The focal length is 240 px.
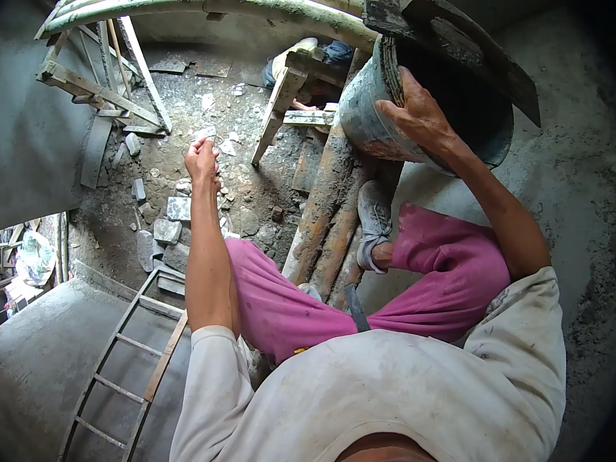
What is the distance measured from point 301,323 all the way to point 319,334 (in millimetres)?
39

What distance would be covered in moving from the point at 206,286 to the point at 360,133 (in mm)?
466

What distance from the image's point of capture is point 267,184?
2069 millimetres

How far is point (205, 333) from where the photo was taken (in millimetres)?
261

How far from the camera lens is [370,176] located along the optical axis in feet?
2.21

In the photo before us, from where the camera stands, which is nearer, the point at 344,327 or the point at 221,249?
the point at 221,249

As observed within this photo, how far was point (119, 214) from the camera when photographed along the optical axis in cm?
192.9

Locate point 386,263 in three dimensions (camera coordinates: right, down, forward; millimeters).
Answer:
(205, 83, 590)

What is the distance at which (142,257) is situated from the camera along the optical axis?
75.22 inches

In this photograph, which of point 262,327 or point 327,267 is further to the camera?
point 327,267

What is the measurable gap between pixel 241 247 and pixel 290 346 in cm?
20.9

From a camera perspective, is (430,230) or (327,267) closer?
(430,230)

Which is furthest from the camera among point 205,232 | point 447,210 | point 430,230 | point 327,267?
point 447,210

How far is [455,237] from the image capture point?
0.32m

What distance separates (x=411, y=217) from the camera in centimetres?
47.9

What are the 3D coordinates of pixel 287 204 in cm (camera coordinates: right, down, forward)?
(-18.3, -23.5, 210.4)

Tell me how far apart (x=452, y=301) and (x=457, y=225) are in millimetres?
119

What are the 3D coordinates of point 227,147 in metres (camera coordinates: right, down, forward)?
(-0.706, -0.753, 1.941)

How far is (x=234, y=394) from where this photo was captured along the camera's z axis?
219 mm

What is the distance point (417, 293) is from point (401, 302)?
0.04 metres

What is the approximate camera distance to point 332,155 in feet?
2.10

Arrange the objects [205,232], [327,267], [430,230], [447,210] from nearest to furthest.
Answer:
[205,232] < [430,230] < [327,267] < [447,210]

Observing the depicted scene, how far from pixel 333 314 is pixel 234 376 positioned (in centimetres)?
22.7
